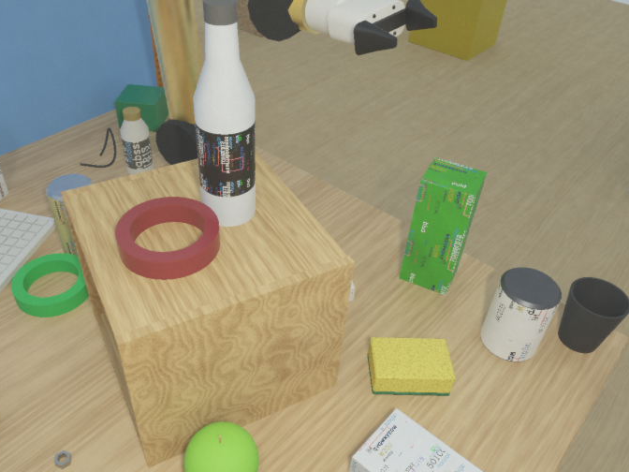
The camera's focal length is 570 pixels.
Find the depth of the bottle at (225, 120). about 54 cm
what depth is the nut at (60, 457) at about 62 cm
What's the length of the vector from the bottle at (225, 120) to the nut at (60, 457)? about 42 cm
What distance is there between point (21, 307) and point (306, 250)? about 45 cm
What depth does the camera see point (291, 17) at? about 81 cm
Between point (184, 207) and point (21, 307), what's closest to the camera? point (184, 207)
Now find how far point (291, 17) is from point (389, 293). about 42 cm
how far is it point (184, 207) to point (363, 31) about 30 cm
